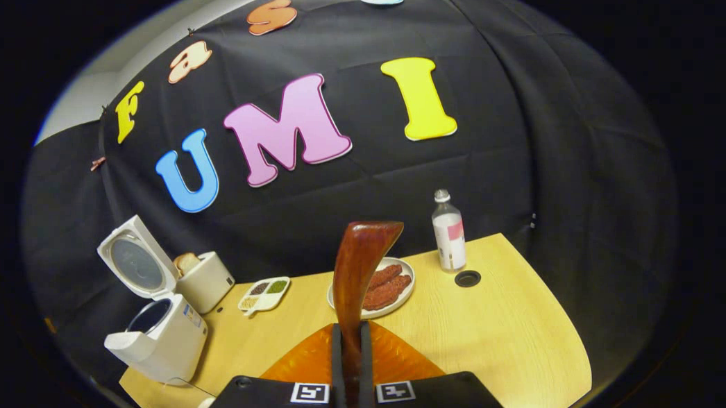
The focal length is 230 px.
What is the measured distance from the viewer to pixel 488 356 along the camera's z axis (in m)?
0.201

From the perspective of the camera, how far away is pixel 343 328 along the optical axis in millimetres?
106

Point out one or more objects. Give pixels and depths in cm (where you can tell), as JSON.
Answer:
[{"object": "wooden spoon", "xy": [359, 280], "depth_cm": 10.3}, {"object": "small clear bottle", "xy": [448, 232]}, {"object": "cream toaster-like box", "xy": [204, 280], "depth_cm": 54.6}]

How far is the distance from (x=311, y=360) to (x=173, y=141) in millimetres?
960

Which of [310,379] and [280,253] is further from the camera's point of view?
[280,253]

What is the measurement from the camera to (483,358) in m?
0.202

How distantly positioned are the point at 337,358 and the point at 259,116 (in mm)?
720

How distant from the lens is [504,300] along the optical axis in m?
0.292

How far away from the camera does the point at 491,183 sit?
61.5 centimetres

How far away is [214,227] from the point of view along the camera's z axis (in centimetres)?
70.6

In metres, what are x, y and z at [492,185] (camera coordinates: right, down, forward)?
(0.408, -0.076, 0.617)

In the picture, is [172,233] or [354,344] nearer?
[354,344]

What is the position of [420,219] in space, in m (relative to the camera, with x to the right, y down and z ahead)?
(0.178, 0.052, 0.664)

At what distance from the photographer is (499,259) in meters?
0.405

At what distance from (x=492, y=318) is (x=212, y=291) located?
2.557ft

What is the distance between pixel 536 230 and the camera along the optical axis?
608 millimetres

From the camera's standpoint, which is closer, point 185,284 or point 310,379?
point 310,379

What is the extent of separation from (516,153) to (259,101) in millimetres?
831
